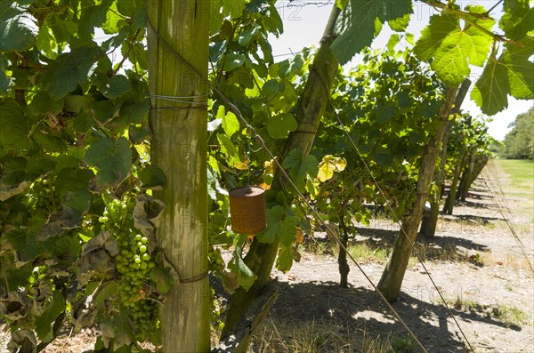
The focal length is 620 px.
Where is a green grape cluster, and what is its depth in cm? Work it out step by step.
Position in the image: (131, 265)
Edges: (115, 199), (145, 336)
Span in the image = √((145 − 115)² + (336 − 199)²) = 140 px
Physical span ≈ 26.1 cm
Depth = focal length × physical span ÷ span in the image = 620 × 26.1 ÷ 140 = 115.6 cm
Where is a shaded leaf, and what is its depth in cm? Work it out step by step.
Position in the image: (109, 160)
Edges: (109, 138), (110, 185)
Span in the image = √((110 − 109)² + (185 − 138)²) = 47 px
Physical span ≈ 7.9 cm
Depth = focal length × physical span ÷ span in the image = 620 × 7.9 ÷ 47 = 104.2 cm
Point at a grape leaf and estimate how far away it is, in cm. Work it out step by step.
Position in the image: (454, 46)
Edges: (423, 60), (493, 23)
Span in the image = √((493 − 423)² + (60 − 23)²) = 79 px
Physical span ≈ 13.9 cm
Depth = focal length × physical span ÷ span in the image = 620 × 13.9 ÷ 79 = 109.1 cm
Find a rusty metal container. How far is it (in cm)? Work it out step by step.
Position in the image: (247, 210)
Edges: (246, 186), (249, 233)
Span in the image = √((249 − 246)² + (233 − 186)²) = 47 px
Physical span ≈ 9.5 cm
Depth = focal length × physical span ÷ span in the image = 620 × 9.5 ÷ 47 = 125.3 cm
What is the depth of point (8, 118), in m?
1.19
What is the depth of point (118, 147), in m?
1.05
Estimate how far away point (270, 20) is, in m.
1.69
